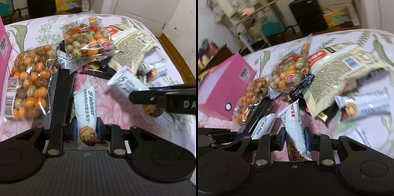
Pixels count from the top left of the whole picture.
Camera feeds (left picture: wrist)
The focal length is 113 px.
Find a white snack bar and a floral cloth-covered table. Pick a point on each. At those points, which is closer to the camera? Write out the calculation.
White snack bar: pixel (86, 108), depth ≈ 14.0 cm
Floral cloth-covered table: pixel (167, 123), depth ≈ 18.5 cm
Depths: 14.0 < 18.5
Answer: white snack bar
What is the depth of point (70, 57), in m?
0.19
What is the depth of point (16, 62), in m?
0.17
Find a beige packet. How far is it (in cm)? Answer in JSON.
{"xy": [132, 45], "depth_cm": 21.1}
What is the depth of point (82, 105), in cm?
14.2
